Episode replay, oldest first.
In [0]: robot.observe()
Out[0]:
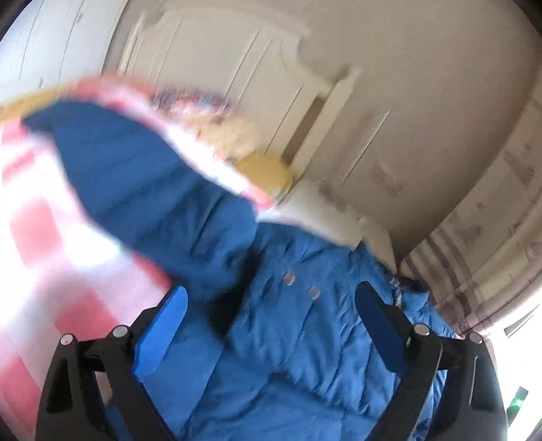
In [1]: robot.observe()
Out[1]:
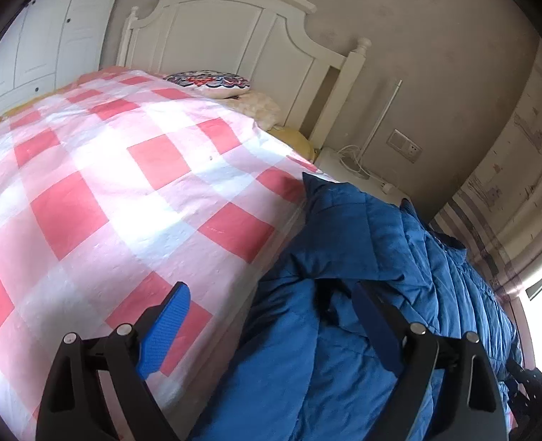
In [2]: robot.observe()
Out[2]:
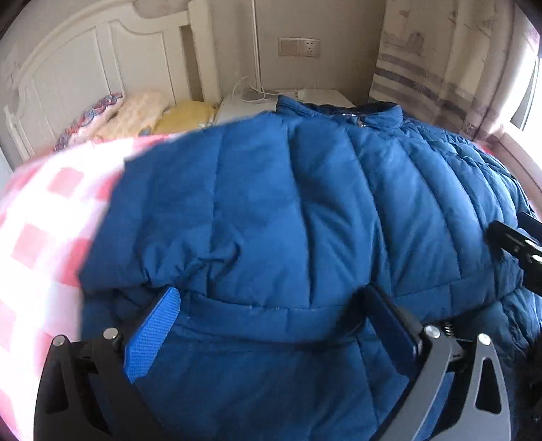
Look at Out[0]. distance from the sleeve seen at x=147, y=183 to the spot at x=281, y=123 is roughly 86.2 centimeters
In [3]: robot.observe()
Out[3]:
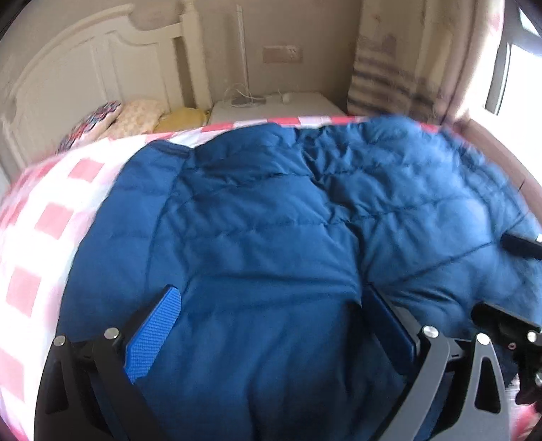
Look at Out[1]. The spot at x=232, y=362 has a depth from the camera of 11.4 centimeters.
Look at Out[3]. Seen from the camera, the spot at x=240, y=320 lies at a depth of 10.0 centimeters.
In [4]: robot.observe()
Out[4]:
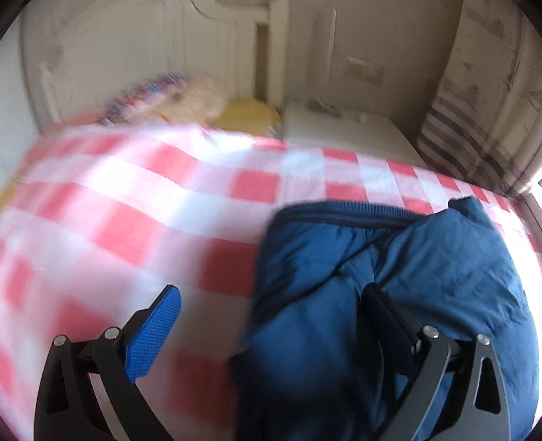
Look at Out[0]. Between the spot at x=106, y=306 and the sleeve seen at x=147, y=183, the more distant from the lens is the sleeve seen at x=147, y=183.
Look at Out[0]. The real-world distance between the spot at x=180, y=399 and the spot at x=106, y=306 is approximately 10.1 centimeters.
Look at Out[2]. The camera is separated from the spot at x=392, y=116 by 26.0 centimeters.
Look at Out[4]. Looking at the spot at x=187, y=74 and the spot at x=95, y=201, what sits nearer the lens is the spot at x=95, y=201.
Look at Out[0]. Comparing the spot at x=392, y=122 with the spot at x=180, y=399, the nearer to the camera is the spot at x=180, y=399.
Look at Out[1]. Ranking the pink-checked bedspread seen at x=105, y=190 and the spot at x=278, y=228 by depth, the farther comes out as the spot at x=278, y=228.
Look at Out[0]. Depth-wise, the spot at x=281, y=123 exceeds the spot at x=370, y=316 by 87.6 centimeters.
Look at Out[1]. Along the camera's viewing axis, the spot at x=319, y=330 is 14.6 centimeters out.
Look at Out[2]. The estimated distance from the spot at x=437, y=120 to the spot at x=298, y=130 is 61.4 centimeters.
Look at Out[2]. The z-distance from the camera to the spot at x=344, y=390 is 8.1 centimeters.
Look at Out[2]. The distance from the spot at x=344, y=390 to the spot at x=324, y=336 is 3.3 centimeters.
